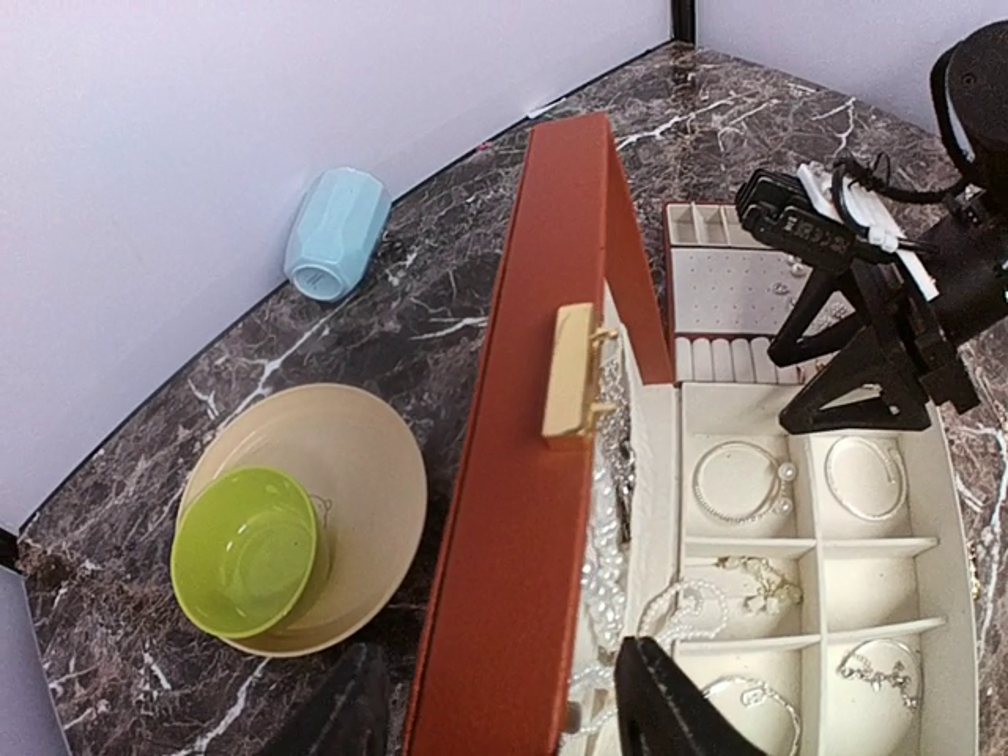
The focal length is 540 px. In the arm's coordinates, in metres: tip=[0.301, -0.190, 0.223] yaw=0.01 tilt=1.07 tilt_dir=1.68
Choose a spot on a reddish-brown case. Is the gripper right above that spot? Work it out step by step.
Reddish-brown case: pixel (498, 637)
Going straight down, the gripper lands at: (503, 666)
Offset right in the picture: about 0.000 m
Offset up in the picture: about 0.004 m
Picture right, in the arm's axes = (cos(yaw), sin(yaw)) = (cos(0.01), sin(0.01)) = (1.000, 0.010)
Picture up, in the arm's axes = (-sin(yaw), cos(yaw)) = (-0.010, 1.000)
Move = offset right * picture right + offset up * picture up = 0.000 * (1.000, 0.010) + 0.004 * (-0.010, 1.000) = (0.000, 0.004) m
Goal = tip + move = (0.301, -0.190) + (0.000, 0.004) = (0.301, -0.186) m
Distance to move = sqrt(0.000^2 + 0.004^2) = 0.004 m
Lined up (within 0.02 m)? 0.004 < 0.02, so yes
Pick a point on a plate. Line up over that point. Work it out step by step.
Plate: pixel (334, 437)
Going straight down, the gripper lands at: (503, 666)
Offset right in the picture: about -0.156 m
Offset up in the picture: about 0.183 m
Picture right, in the arm's axes = (cos(yaw), sin(yaw)) = (cos(0.01), sin(0.01)) = (1.000, 0.010)
Picture up, in the arm's axes = (-sin(yaw), cos(yaw)) = (-0.010, 1.000)
Move = offset right * picture right + offset up * picture up = -0.156 * (1.000, 0.010) + 0.183 * (-0.010, 1.000) = (-0.158, 0.181) m
Goal = tip + move = (0.301, -0.190) + (-0.158, 0.181) = (0.143, -0.009) m
Distance to move = sqrt((-0.158)^2 + 0.181^2) = 0.240 m
Lined up before moving (within 0.02 m)? 0.240 >= 0.02, so no
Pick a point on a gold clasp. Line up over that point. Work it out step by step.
Gold clasp: pixel (572, 416)
Going straight down, the gripper lands at: (503, 666)
Offset right in the picture: about 0.016 m
Offset up in the picture: about 0.046 m
Picture right, in the arm's axes = (cos(yaw), sin(yaw)) = (cos(0.01), sin(0.01)) = (1.000, 0.010)
Picture up, in the arm's axes = (-sin(yaw), cos(yaw)) = (-0.010, 1.000)
Move = offset right * picture right + offset up * picture up = 0.016 * (1.000, 0.010) + 0.046 * (-0.010, 1.000) = (0.016, 0.046) m
Goal = tip + move = (0.301, -0.190) + (0.016, 0.046) = (0.317, -0.144) m
Distance to move = sqrt(0.016^2 + 0.046^2) = 0.049 m
Lined up before moving (within 0.02 m)? 0.049 >= 0.02, so no
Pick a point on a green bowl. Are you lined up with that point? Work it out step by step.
Green bowl: pixel (246, 536)
Going straight down, the gripper lands at: (503, 666)
Offset right in the picture: about -0.211 m
Offset up in the picture: about 0.103 m
Picture right, in the arm's axes = (cos(yaw), sin(yaw)) = (cos(0.01), sin(0.01)) = (1.000, 0.010)
Picture up, in the arm's axes = (-sin(yaw), cos(yaw)) = (-0.010, 1.000)
Move = offset right * picture right + offset up * picture up = -0.211 * (1.000, 0.010) + 0.103 * (-0.010, 1.000) = (-0.212, 0.101) m
Goal = tip + move = (0.301, -0.190) + (-0.212, 0.101) = (0.089, -0.089) m
Distance to move = sqrt((-0.212)^2 + 0.101^2) = 0.235 m
Lined up (within 0.02 m)? 0.235 >= 0.02, so no
